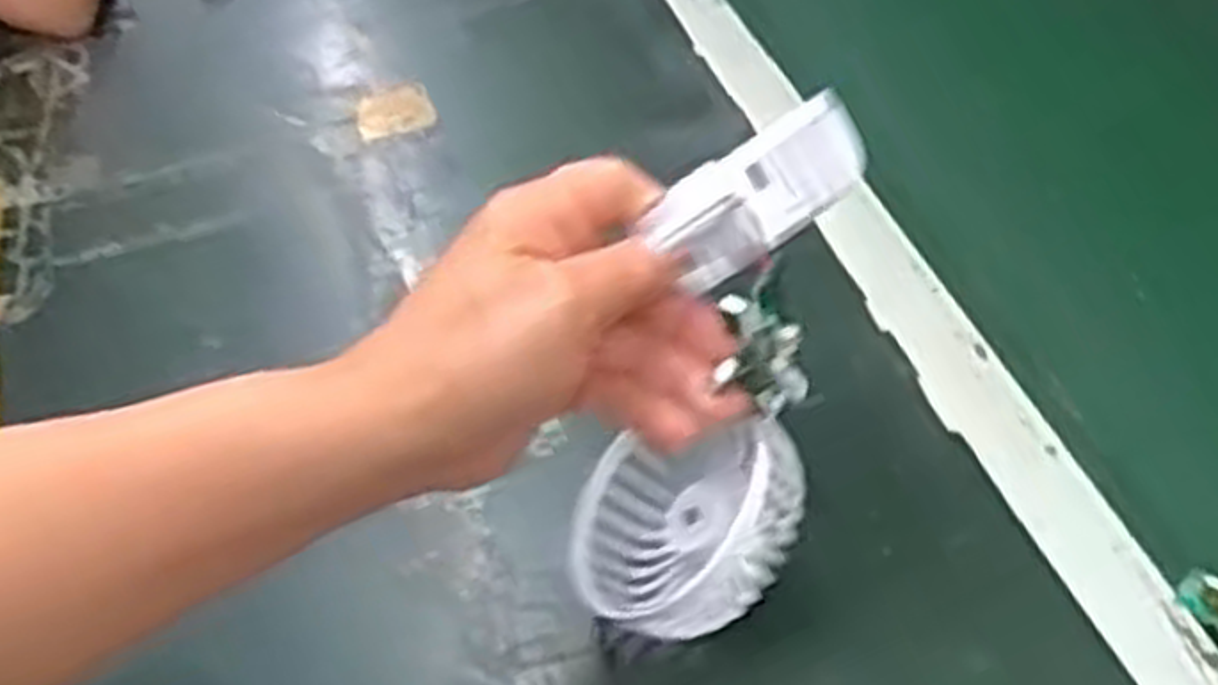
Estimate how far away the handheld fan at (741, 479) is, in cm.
47.7
